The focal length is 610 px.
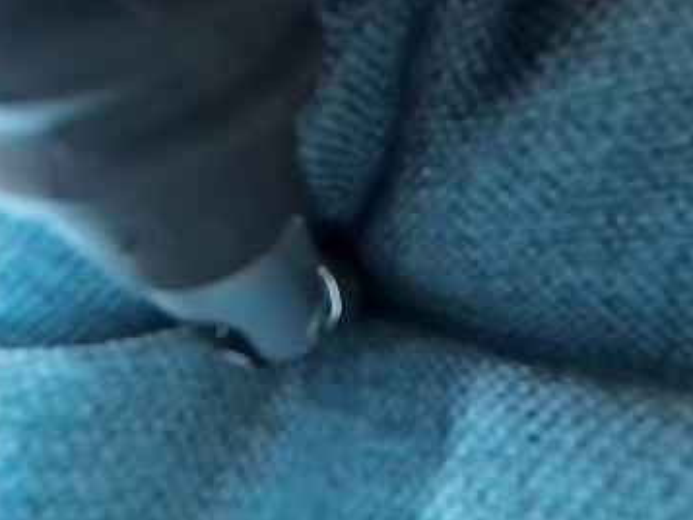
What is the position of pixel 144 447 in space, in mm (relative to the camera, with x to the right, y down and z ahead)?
(-23, 22, 78)

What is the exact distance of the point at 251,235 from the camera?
7.1 cm

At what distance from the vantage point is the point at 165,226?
67mm

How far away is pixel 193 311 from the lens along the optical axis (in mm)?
76

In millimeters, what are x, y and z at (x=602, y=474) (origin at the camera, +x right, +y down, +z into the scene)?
(27, 22, 63)

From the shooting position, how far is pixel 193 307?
0.07 metres

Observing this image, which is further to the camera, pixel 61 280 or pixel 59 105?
pixel 61 280

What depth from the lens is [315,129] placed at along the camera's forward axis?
7.1 cm

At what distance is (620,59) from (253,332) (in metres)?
0.05

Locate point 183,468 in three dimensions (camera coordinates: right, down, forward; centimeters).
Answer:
(-1.9, 2.5, 7.9)

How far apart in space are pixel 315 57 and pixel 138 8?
19 millimetres

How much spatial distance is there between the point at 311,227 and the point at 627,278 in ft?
0.13

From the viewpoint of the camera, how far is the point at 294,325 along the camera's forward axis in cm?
8.0

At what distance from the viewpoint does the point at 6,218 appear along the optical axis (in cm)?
7.3

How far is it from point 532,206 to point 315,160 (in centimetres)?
2.6

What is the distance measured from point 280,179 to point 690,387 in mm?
50

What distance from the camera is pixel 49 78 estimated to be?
53mm

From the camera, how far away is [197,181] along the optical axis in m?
0.06

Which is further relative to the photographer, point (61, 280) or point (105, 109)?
point (61, 280)

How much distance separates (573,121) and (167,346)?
0.06 metres
